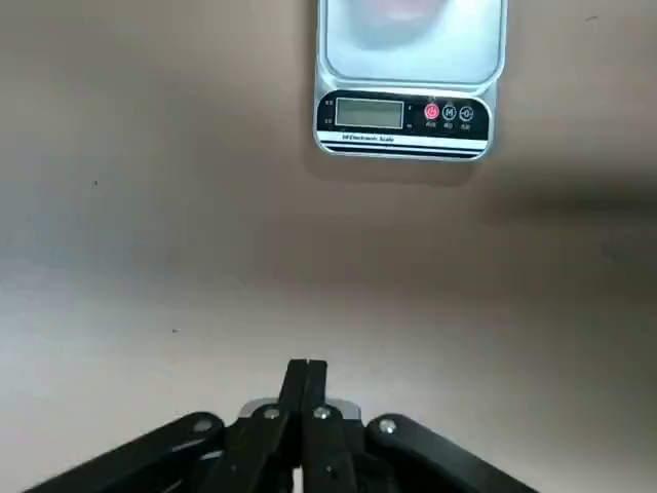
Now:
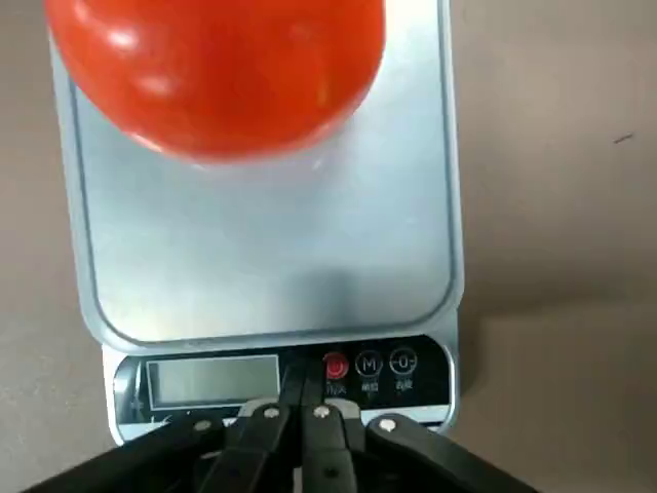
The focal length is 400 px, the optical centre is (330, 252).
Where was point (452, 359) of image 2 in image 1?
[490, 115]
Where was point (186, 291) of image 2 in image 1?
[370, 52]
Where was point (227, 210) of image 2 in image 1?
[394, 14]
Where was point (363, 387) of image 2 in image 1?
[445, 125]
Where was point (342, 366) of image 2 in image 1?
[435, 111]
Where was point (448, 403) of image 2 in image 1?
[487, 139]
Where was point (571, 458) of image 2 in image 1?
[546, 194]
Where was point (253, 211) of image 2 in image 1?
[406, 16]
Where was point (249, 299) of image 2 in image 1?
[400, 60]
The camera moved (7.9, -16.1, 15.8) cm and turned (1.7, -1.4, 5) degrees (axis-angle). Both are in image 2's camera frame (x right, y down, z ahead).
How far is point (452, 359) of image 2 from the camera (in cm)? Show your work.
Match in image 1: (490, 115)
Lens distortion: small
Without the rotation = (490, 115) rotated by (-1.7, 1.4, -5) degrees = (488, 113)
Shift in y = 113 - 359 = -246 px
Pixels from centre = 113 - 252 = -139 px
Depth = (focal length * move down - pixels from centre * move ahead) / shift = (400 * (-16.1) - (-139) * 15.8) / (-246) = (-6440 - (-2196.2)) / (-246) = -4243.8 / (-246) = 17.3 cm
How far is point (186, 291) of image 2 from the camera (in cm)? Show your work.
Match in image 1: (370, 52)
Lens distortion: small
Without the rotation = (370, 52) rotated by (-1.7, 1.4, -5) degrees = (362, 63)
Shift in y = 63 - 291 = -228 px
Pixels from centre = 63 - 252 = -189 px
Depth = (focal length * move down - pixels from centre * move ahead) / shift = (400 * (-16.1) - (-189) * 15.8) / (-228) = (-6440 - (-2986.2)) / (-228) = -3453.8 / (-228) = 15.1 cm
